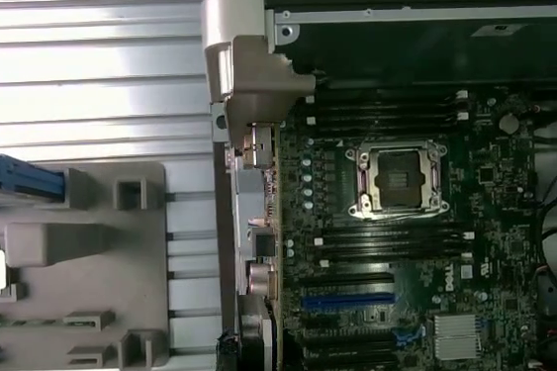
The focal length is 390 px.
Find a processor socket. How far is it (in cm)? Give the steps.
Location: (397, 171)
Endpoints: (357, 181), (440, 178)
Span in pixels = √((440 − 357)² + (181 − 178)²) = 83 px
Physical span ≈ 8.3 cm
Depth = focal length × physical span ÷ span in pixels = 390 × 8.3 ÷ 83 = 39.0 cm
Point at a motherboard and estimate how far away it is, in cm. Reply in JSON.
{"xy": [402, 199], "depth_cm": 38.3}
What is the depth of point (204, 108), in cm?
39.6
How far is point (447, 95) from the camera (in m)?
0.379
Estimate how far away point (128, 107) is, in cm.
39.5
